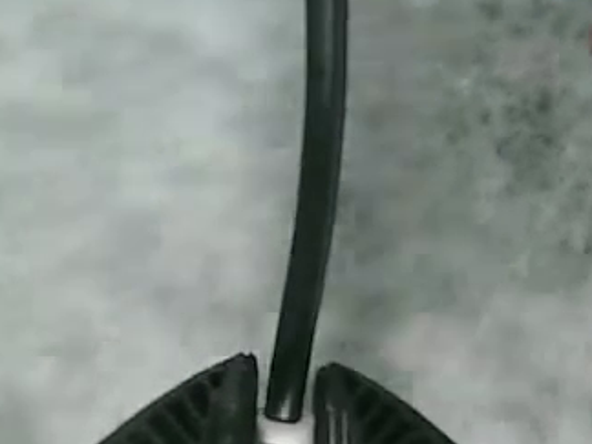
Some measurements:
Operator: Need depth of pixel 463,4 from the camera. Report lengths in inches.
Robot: 4.7
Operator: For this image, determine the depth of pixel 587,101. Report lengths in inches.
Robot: 4.8
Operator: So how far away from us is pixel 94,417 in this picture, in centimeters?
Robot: 15.0
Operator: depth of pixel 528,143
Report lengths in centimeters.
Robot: 12.5
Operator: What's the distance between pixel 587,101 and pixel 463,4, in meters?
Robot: 0.024
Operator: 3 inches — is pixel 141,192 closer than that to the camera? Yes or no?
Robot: No.
